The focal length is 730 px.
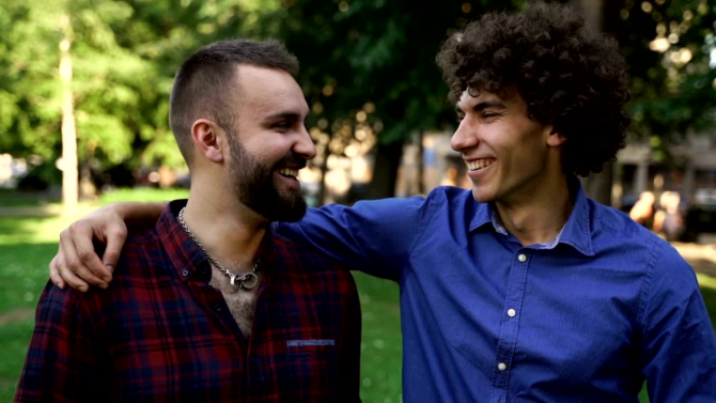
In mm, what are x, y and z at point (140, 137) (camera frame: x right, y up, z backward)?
(-10990, 3240, -37000)

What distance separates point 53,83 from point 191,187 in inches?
1088

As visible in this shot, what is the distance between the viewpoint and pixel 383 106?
1508cm

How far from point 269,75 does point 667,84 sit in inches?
628

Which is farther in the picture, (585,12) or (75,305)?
(585,12)

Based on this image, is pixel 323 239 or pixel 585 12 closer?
pixel 323 239

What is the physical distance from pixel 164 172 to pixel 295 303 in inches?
2013

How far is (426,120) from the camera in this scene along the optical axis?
1332 cm

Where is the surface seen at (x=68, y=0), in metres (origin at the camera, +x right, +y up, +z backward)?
(-10.70, 7.43, -27.09)

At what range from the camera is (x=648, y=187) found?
51500mm

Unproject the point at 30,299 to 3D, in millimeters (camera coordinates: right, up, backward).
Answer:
(-5162, -1550, -11539)

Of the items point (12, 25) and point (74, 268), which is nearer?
point (74, 268)

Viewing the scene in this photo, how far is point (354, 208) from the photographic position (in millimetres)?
3174

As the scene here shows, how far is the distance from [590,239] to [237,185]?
1269 mm

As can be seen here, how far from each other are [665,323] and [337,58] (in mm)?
13915

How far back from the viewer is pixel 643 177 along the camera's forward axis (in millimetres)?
50906

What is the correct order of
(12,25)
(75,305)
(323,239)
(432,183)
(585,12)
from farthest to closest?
(432,183) → (12,25) → (585,12) → (323,239) → (75,305)

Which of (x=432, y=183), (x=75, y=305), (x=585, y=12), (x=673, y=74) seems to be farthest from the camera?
(x=432, y=183)

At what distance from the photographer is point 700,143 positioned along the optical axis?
49.9 meters

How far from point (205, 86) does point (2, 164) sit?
60973 millimetres

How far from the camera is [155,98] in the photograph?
1302 inches

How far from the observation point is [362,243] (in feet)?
10.1

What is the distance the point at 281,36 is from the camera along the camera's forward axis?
16.4 metres
